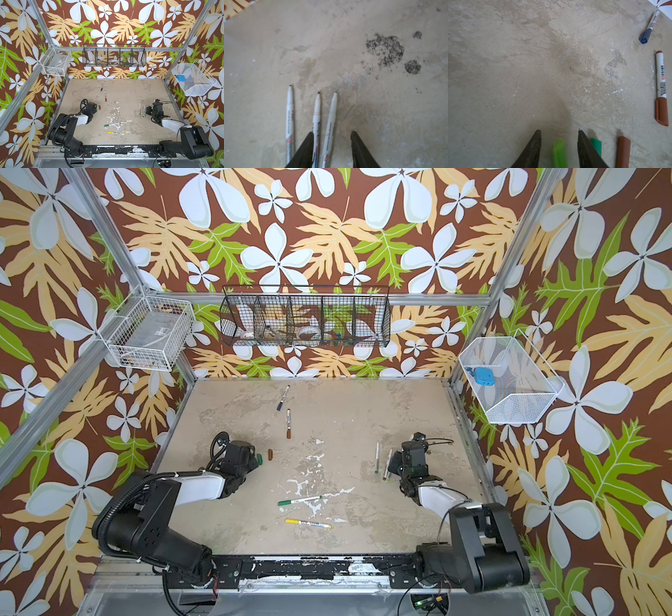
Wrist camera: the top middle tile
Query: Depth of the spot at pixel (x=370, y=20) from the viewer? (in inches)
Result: 6.6 in from the camera.
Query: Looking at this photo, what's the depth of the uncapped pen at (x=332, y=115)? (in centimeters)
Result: That's 13.5 cm.
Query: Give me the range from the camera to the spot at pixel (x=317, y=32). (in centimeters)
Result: About 19.0 cm from the camera.
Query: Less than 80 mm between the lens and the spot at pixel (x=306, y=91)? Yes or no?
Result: no
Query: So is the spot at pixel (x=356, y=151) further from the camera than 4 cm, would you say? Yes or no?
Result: yes
